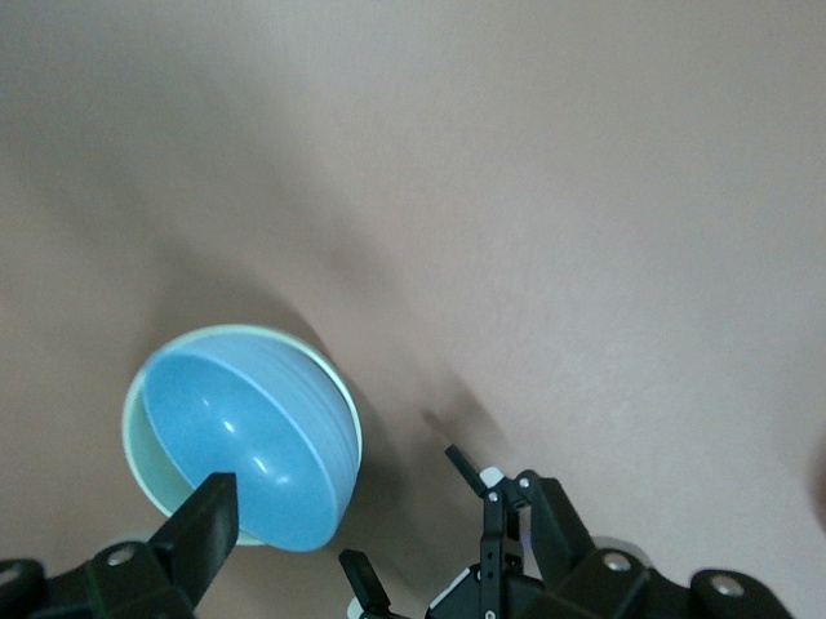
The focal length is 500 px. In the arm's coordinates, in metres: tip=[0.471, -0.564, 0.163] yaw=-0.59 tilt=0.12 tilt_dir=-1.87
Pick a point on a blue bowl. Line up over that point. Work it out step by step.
Blue bowl: pixel (252, 445)
Going straight down, the gripper lands at: (392, 360)
Gap right in the picture ≈ -0.084 m
Gap up in the picture ≈ -0.040 m
Picture right, in the arm's axes = (cos(yaw), sin(yaw)) = (cos(-0.59), sin(-0.59)) = (0.831, -0.556)
Picture up, in the arm's axes = (-sin(yaw), cos(yaw)) = (0.556, 0.831)
Move = gap right × picture right + gap up × picture up = -0.084 × (0.831, -0.556) + (-0.040) × (0.556, 0.831) = (-0.092, 0.013) m
New position = tip + move = (0.471, -0.564) + (-0.092, 0.013) = (0.379, -0.551) m
Length of the move = √((-0.092)² + 0.013²) = 0.093 m
Already lined up (within 0.02 m)? 0.093 ≥ 0.02, so no
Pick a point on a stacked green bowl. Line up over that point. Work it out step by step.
Stacked green bowl: pixel (152, 463)
Going straight down, the gripper lands at: (392, 360)
Gap right in the picture ≈ -0.141 m
Gap up in the picture ≈ -0.046 m
Picture right, in the arm's axes = (cos(yaw), sin(yaw)) = (cos(-0.59), sin(-0.59)) = (0.831, -0.556)
Picture up, in the arm's axes = (-sin(yaw), cos(yaw)) = (0.556, 0.831)
Move = gap right × picture right + gap up × picture up = -0.141 × (0.831, -0.556) + (-0.046) × (0.556, 0.831) = (-0.143, 0.040) m
New position = tip + move = (0.471, -0.564) + (-0.143, 0.040) = (0.328, -0.524) m
Length of the move = √((-0.143)² + 0.040²) = 0.148 m
Already lined up (within 0.02 m)? 0.148 ≥ 0.02, so no
